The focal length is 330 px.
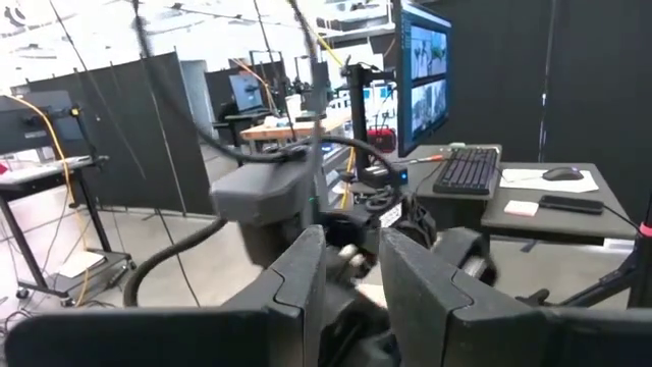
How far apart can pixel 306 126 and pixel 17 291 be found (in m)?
2.430

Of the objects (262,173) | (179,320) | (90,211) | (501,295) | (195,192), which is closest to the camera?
(179,320)

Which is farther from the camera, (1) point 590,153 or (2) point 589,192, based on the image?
(1) point 590,153

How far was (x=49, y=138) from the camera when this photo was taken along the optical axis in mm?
2285

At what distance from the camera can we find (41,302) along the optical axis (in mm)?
2329

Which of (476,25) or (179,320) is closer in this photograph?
(179,320)

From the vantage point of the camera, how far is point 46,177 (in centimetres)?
228.0

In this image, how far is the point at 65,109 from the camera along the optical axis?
7.456 feet

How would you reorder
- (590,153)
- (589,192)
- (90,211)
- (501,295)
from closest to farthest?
(501,295)
(589,192)
(590,153)
(90,211)

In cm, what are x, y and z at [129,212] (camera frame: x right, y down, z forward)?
(-231.5, 30.4, 381.5)

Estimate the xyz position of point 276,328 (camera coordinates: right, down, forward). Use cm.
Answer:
(-0.6, 1.7, 4.0)

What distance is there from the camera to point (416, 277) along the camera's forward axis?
7.5 centimetres

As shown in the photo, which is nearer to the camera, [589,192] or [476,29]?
[589,192]

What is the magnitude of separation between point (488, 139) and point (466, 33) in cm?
72.4

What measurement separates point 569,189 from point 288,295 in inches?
48.66

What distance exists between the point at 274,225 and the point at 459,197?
2.735 ft

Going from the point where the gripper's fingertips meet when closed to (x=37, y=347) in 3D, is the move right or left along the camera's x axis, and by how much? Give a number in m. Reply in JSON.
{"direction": "left", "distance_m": 0.041}

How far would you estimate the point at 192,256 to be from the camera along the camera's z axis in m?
2.871

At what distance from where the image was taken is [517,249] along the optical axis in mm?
2335

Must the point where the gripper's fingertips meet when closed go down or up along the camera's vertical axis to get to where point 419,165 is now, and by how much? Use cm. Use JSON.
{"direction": "up", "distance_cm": 9.6}

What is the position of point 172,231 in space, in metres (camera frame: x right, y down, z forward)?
(-1.564, 0.456, 3.294)

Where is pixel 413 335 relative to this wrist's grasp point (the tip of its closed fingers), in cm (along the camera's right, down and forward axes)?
(1.1, 1.7, -2.9)

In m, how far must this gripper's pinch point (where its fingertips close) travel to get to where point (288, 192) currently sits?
0.108

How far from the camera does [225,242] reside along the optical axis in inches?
120.28

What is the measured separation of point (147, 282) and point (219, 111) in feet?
6.415

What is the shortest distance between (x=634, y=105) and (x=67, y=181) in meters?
3.762

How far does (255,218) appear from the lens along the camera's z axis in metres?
0.214
